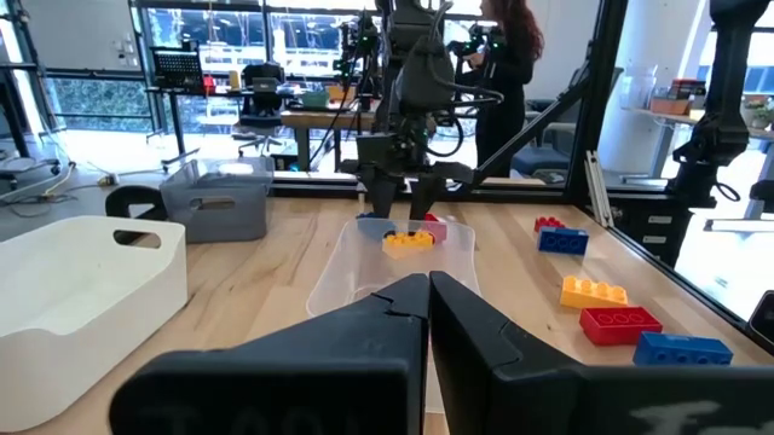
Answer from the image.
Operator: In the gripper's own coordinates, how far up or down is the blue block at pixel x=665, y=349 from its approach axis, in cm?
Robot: The up/down move of the end effector in its own frame that lines it up with the blue block at pixel x=665, y=349 is 16.3 cm down.
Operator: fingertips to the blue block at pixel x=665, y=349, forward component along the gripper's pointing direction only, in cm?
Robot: In the gripper's forward direction, the gap from the tips to the blue block at pixel x=665, y=349 measures 18.0 cm.
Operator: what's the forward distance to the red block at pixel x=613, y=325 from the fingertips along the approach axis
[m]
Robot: The fingertips would draw even with the red block at pixel x=613, y=325 after a forward move of 0.221 m.
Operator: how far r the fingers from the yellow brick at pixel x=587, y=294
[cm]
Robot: Measured at the fingertips, my distance to the yellow brick at pixel x=587, y=294 is 38.8 cm.
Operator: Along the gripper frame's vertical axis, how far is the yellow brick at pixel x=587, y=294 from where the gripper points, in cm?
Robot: The up/down move of the end effector in its own frame that lines it up with the yellow brick at pixel x=587, y=294 is 16.9 cm down.
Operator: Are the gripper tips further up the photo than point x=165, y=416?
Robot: Yes.
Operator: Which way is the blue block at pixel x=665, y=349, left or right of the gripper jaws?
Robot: Compared with the jaws, the blue block at pixel x=665, y=349 is off to the right.
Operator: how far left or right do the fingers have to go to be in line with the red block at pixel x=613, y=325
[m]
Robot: Lining my fingers up with the red block at pixel x=613, y=325 takes a sideways move of 0.204 m right.
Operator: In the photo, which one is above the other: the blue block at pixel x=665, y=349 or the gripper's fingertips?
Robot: The gripper's fingertips appear above the blue block at pixel x=665, y=349 in the photo.
